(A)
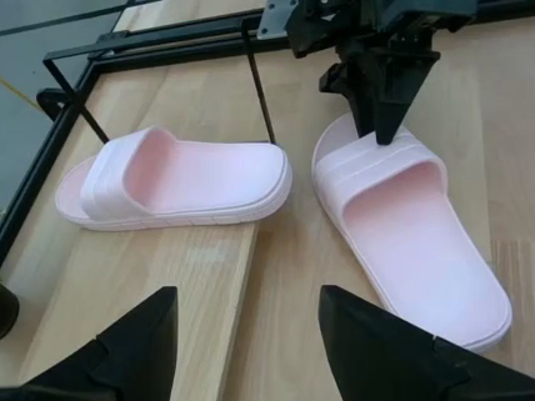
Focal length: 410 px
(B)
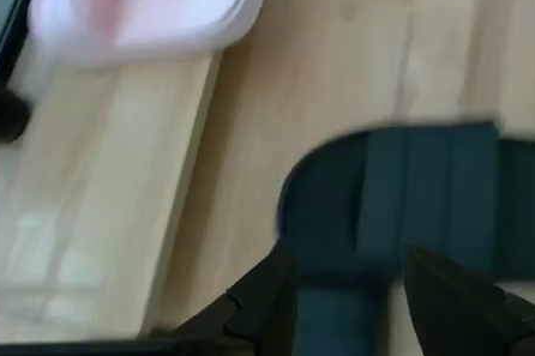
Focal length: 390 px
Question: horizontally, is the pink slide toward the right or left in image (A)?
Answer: right

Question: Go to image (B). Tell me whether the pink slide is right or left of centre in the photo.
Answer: left

